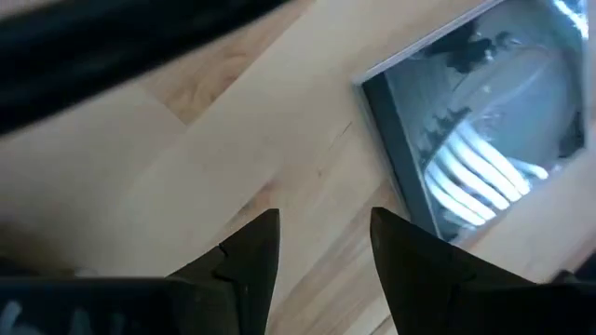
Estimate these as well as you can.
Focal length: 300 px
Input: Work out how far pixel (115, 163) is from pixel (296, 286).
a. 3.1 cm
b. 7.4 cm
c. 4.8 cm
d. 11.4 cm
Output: d
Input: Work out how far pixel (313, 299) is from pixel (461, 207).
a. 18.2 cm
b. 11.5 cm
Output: b
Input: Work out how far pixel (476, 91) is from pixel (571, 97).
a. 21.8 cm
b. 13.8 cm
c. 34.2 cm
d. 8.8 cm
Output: d
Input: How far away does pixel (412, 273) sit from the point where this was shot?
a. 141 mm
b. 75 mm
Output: b
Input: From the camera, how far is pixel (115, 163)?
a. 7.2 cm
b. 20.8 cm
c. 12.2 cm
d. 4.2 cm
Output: c
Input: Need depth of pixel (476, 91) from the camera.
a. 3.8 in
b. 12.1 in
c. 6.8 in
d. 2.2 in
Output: c
